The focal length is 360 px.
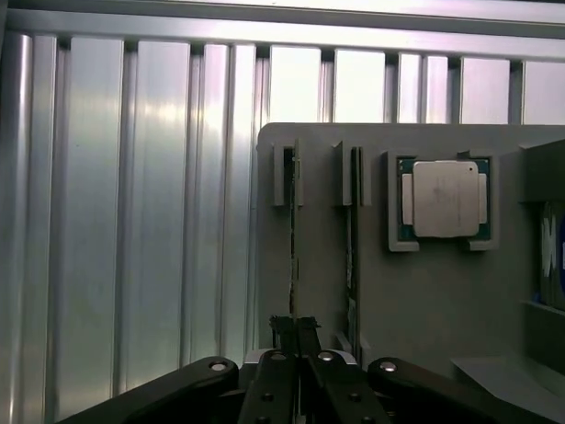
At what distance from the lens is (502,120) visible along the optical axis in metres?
0.225

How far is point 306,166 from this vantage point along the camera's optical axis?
0.692 ft

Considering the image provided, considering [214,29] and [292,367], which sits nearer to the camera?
[292,367]

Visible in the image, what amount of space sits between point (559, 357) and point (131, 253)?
0.807 ft

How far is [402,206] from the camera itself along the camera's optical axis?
0.202 metres

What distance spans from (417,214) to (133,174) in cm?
16.6

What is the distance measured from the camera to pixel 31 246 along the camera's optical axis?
0.693ft

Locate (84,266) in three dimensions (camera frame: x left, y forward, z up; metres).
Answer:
(0.118, 0.212, -0.032)

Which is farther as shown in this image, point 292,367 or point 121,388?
point 121,388

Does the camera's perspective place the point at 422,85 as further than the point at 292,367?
Yes

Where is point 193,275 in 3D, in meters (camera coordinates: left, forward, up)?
(0.053, 0.216, -0.038)

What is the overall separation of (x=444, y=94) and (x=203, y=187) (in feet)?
0.521

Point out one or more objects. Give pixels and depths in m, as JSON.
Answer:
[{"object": "grey holder block", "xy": [324, 266], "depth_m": 0.210}, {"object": "thin green ram stick", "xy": [293, 220], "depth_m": 0.202}, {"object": "twin stick", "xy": [354, 220], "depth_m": 0.194}]

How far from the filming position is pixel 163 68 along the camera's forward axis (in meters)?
0.216

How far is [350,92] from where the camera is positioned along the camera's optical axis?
221 mm

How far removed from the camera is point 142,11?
0.218 meters

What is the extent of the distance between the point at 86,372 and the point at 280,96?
0.662 ft

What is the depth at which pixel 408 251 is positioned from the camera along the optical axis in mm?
213
